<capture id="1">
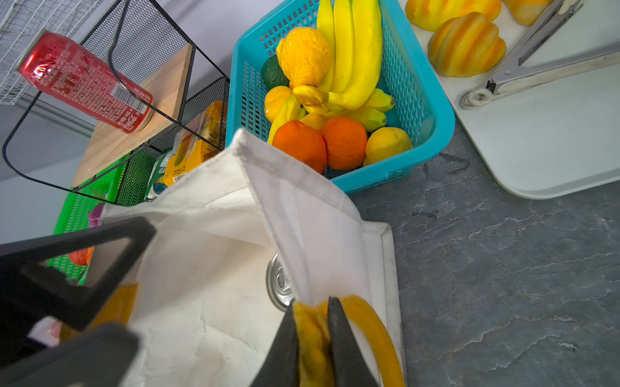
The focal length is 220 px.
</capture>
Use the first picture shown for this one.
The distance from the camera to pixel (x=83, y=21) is 16.2 inches.
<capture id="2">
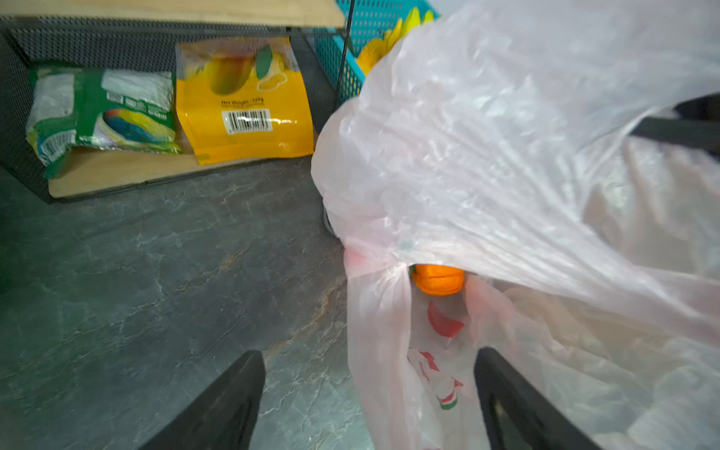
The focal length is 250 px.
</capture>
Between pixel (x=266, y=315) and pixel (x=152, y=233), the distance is 5.7 inches.
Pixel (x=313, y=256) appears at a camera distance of 12.1 inches.
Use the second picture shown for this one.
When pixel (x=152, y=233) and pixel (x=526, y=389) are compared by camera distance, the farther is pixel (x=152, y=233).
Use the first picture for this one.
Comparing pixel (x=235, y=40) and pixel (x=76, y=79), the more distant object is pixel (x=235, y=40).
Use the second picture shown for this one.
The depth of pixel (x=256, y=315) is 10.3 inches.
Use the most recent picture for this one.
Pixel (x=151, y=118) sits 10.8 inches from the camera.
